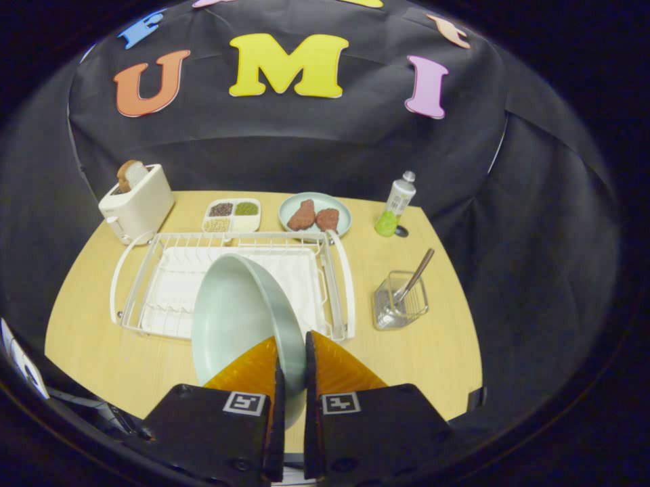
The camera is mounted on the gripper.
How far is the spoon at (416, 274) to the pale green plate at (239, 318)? Around 31.8 cm.
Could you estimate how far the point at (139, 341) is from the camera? About 27.4 cm from the camera.
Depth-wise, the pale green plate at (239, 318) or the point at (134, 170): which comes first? I'd say the pale green plate at (239, 318).
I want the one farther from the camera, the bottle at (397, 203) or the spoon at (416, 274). the bottle
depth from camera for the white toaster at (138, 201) That's 37.3 cm.
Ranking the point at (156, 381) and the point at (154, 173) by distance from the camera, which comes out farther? That's the point at (154, 173).
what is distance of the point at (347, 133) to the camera Approximately 64.3 cm.
